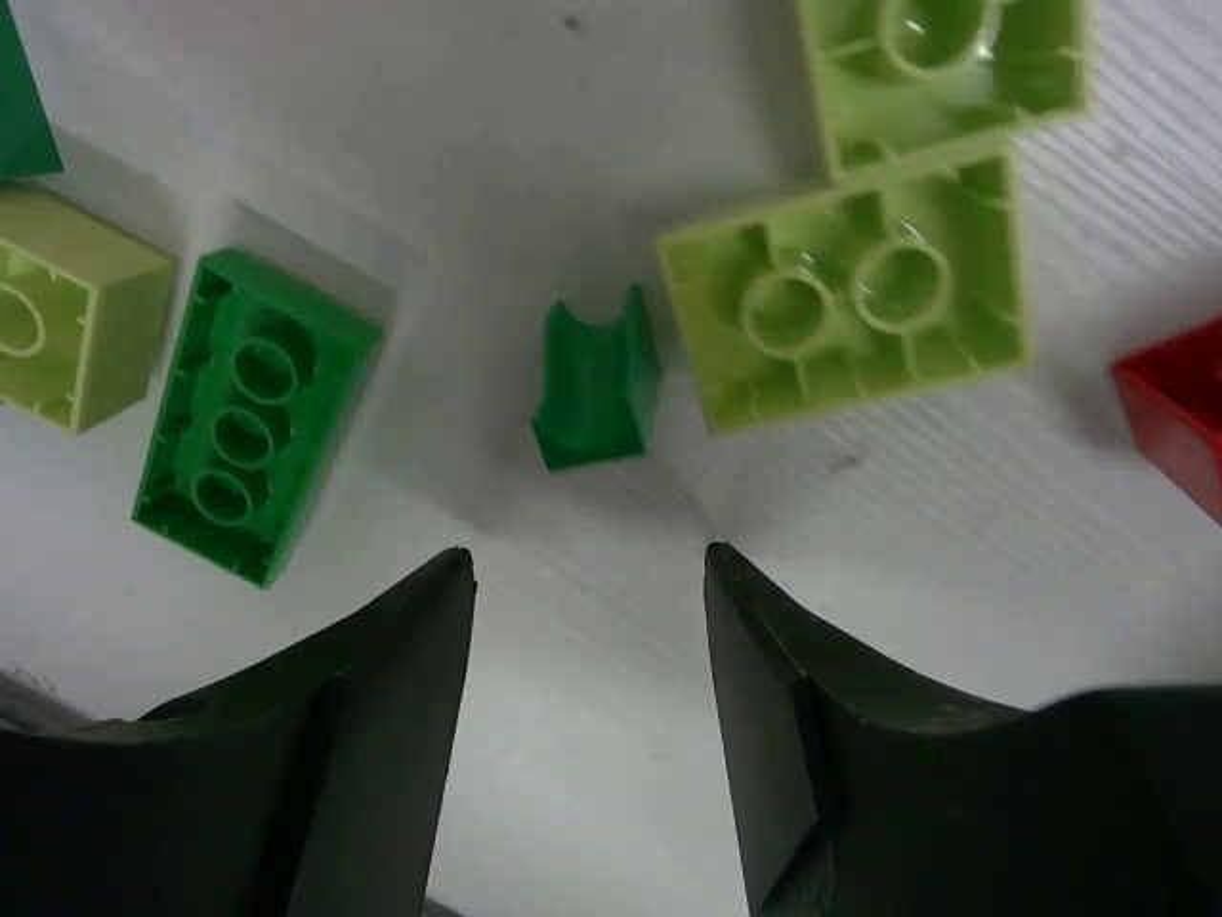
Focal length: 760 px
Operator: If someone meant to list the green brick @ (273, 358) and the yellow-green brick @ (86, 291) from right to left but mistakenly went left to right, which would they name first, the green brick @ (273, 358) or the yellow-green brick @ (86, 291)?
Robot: The yellow-green brick
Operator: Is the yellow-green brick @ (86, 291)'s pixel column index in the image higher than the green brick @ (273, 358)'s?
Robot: No
